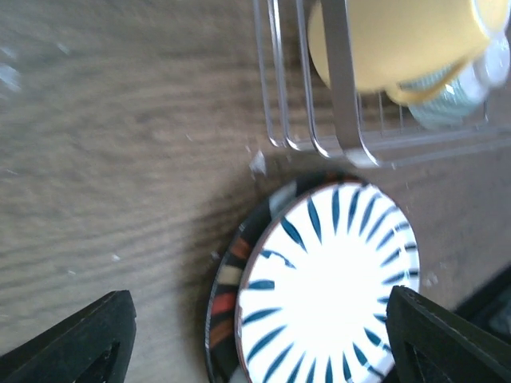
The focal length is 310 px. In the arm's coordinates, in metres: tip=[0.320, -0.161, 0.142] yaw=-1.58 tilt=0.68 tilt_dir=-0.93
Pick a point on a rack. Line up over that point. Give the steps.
Rack: pixel (350, 125)
Spot straight below the gripper: (153, 240)
Offset right in the image ~ 0.063 m
Offset up in the image ~ 0.064 m
Image right, in the arm's axes = (cos(yaw), sin(yaw)) = (cos(-1.58), sin(-1.58)) = (-0.009, -1.000)
Image up, in the arm's axes = (-sin(yaw), cos(yaw)) = (1.000, -0.009)
Move = offset right * image right + offset up * image up = 0.063 * (-0.009, -1.000) + 0.064 * (1.000, -0.009) = (0.063, -0.064) m
Goal = tip + move = (0.320, -0.161) + (0.063, -0.064) = (0.383, -0.225) m
Length of the move = sqrt(0.063**2 + (-0.064)**2) = 0.090 m
Lined up before the move (within 0.02 m)? 0.090 >= 0.02, so no
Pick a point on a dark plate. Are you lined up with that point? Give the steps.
Dark plate: pixel (222, 363)
Spot straight below the gripper: (153, 240)
Offset right in the image ~ 0.038 m
Offset up in the image ~ -0.085 m
Image right, in the arm's axes = (cos(yaw), sin(yaw)) = (cos(-1.58), sin(-1.58)) = (-0.009, -1.000)
Image up, in the arm's axes = (-sin(yaw), cos(yaw)) = (1.000, -0.009)
Move = offset right * image right + offset up * image up = 0.038 * (-0.009, -1.000) + (-0.085) * (1.000, -0.009) = (-0.085, -0.037) m
Goal = tip + move = (0.320, -0.161) + (-0.085, -0.037) = (0.235, -0.198) m
Length of the move = sqrt((-0.085)**2 + (-0.037)**2) = 0.093 m
Lined up (within 0.02 m)? 0.093 >= 0.02, so no
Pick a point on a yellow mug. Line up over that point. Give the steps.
Yellow mug: pixel (405, 40)
Spot straight below the gripper: (153, 240)
Offset right in the image ~ 0.125 m
Offset up in the image ~ 0.121 m
Image right, in the arm's axes = (cos(yaw), sin(yaw)) = (cos(-1.58), sin(-1.58)) = (-0.009, -1.000)
Image up, in the arm's axes = (-sin(yaw), cos(yaw)) = (1.000, -0.009)
Move = offset right * image right + offset up * image up = 0.125 * (-0.009, -1.000) + 0.121 * (1.000, -0.009) = (0.120, -0.126) m
Goal = tip + move = (0.320, -0.161) + (0.120, -0.126) = (0.440, -0.287) m
Length of the move = sqrt(0.120**2 + (-0.126)**2) = 0.174 m
Lined up before the move (within 0.02 m)? 0.174 >= 0.02, so no
